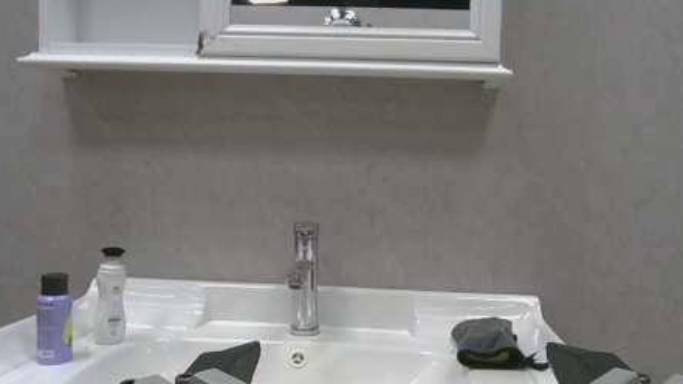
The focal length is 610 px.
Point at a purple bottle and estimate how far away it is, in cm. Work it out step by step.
Location: (53, 319)
Edge pixels: (54, 273), (54, 364)
Span in pixels = 364 - 273 = 91 px
Actual span ~ 12.7 cm
Distance from the camera = focal length * actual span / span in pixels = 610 * 12.7 / 91 = 85.1 cm
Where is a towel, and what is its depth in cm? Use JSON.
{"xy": [490, 342], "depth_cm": 88.2}
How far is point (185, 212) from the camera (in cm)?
110.0
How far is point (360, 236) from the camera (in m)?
1.087
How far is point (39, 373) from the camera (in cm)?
78.7
